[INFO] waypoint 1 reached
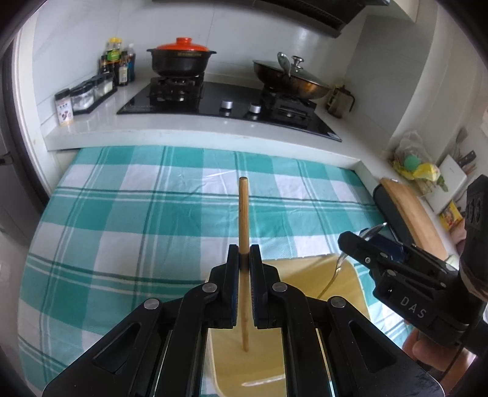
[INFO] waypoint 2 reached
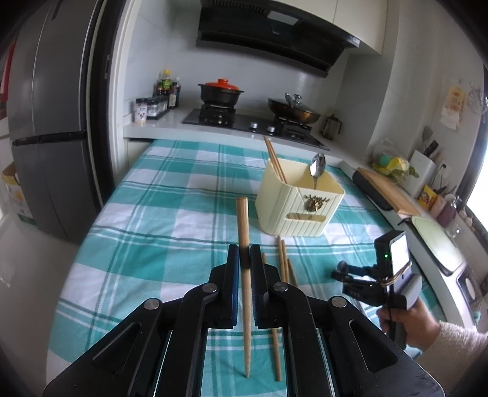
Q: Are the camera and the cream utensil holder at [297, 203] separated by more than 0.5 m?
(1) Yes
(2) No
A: (2)
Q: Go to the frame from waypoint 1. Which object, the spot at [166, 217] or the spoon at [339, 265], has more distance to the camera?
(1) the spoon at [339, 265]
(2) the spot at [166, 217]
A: (2)
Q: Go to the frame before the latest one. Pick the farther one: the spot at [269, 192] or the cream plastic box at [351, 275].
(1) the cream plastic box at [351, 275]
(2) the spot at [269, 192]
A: (2)
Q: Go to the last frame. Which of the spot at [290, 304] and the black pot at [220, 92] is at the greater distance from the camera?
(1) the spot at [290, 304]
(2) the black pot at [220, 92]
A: (2)
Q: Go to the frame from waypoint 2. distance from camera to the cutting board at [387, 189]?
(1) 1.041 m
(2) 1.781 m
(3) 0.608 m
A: (3)
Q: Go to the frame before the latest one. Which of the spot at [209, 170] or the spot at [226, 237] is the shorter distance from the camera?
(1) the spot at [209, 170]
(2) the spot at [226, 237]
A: (2)
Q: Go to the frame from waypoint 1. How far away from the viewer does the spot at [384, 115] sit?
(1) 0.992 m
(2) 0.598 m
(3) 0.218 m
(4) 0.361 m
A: (2)
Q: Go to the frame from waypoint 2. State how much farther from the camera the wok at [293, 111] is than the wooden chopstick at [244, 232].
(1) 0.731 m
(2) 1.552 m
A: (1)
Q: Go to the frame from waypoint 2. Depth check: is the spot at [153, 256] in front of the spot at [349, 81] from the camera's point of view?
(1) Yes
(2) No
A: (1)
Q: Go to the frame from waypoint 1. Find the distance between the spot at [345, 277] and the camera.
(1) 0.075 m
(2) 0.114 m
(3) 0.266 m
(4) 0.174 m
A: (4)
